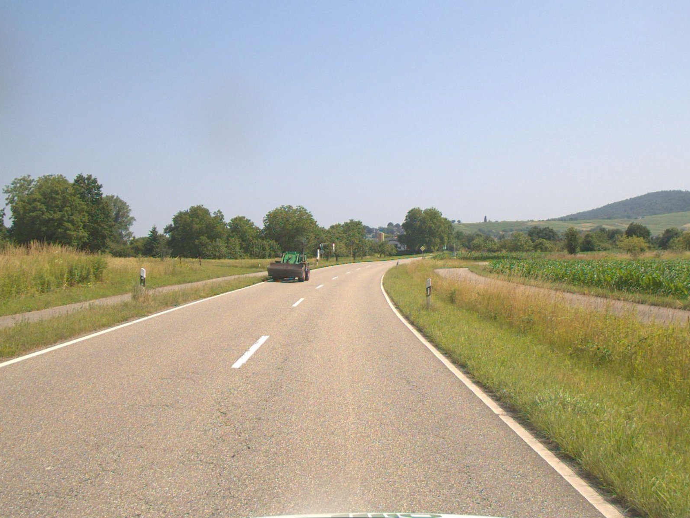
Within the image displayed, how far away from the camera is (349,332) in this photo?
1496 cm

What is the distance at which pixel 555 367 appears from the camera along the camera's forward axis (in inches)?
374

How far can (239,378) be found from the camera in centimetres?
894

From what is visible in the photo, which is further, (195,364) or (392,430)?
(195,364)

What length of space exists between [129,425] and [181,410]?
2.44 feet

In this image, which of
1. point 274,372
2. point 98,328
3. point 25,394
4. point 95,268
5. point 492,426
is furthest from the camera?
point 95,268

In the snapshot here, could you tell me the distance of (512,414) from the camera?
7.19m

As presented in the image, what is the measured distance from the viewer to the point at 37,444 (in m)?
5.61

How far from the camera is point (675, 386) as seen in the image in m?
7.63

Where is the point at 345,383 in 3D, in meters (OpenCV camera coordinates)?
(0.01, 1.50, 8.80)

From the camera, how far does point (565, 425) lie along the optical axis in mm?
6057

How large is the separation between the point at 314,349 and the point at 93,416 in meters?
5.76

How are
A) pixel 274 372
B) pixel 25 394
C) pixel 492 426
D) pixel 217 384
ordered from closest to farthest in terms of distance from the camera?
pixel 492 426
pixel 25 394
pixel 217 384
pixel 274 372

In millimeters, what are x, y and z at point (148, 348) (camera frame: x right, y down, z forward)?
(-3231, 1402, 11449)

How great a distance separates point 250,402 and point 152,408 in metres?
1.05

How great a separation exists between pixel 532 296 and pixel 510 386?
267 inches

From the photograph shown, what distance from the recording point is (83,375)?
29.0ft

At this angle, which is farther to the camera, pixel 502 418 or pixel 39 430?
pixel 502 418

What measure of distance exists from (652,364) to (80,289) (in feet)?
80.0

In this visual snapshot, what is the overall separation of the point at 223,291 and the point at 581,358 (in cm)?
1892

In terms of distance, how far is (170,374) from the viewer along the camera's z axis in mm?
9098

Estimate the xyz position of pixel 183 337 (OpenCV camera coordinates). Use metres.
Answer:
(-3.04, 1.41, 13.15)

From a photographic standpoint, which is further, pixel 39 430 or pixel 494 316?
pixel 494 316
